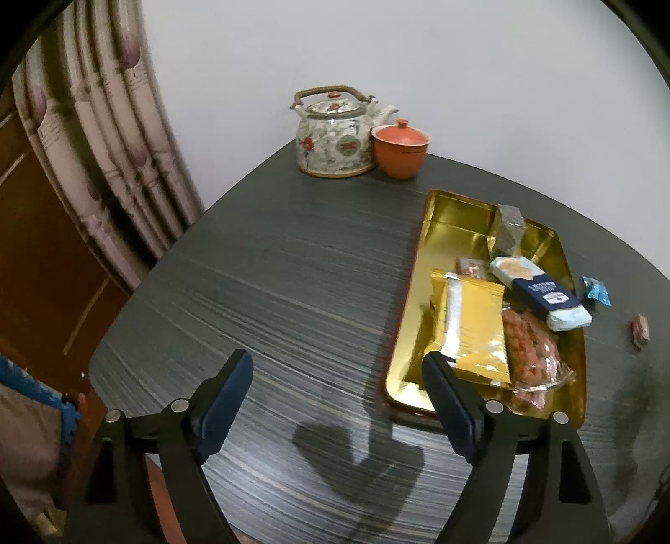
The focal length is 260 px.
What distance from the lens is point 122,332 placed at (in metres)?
0.230

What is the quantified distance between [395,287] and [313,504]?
21.2 centimetres

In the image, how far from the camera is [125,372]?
0.200 m

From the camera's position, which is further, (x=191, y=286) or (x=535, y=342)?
(x=191, y=286)

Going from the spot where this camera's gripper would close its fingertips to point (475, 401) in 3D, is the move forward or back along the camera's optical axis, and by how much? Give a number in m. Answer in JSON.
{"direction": "back", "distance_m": 0.059}

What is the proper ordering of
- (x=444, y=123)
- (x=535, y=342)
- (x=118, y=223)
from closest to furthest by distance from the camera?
1. (x=535, y=342)
2. (x=444, y=123)
3. (x=118, y=223)

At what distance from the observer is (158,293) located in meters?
0.263

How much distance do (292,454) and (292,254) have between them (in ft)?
0.673

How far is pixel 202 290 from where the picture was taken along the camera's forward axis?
263 millimetres

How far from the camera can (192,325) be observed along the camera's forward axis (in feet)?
0.776

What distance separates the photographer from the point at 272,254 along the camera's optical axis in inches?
11.43

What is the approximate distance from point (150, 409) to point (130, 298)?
0.511 ft

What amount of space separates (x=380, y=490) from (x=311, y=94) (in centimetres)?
55.5

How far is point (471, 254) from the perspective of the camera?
274 millimetres

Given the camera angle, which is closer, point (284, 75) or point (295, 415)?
point (295, 415)

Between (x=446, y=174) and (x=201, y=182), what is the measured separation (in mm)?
803

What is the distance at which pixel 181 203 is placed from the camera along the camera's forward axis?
2.647ft

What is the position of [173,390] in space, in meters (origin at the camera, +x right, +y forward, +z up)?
(-0.152, 0.194, -0.102)

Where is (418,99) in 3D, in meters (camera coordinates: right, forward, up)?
(0.150, 0.366, 0.329)

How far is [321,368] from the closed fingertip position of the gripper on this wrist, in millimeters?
87

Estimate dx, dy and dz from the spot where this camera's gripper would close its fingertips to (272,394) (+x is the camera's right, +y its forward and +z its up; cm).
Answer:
(-5.2, 6.5, -5.8)

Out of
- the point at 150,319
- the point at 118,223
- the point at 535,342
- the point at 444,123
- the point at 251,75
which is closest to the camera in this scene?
the point at 535,342

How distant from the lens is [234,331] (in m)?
0.232

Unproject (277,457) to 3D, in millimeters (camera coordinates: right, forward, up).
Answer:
(-45, 163, -135)

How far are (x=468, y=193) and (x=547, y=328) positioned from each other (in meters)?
0.264

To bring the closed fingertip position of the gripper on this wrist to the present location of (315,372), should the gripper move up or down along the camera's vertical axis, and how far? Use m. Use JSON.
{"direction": "down", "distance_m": 0.040}

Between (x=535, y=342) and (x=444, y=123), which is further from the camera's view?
(x=444, y=123)
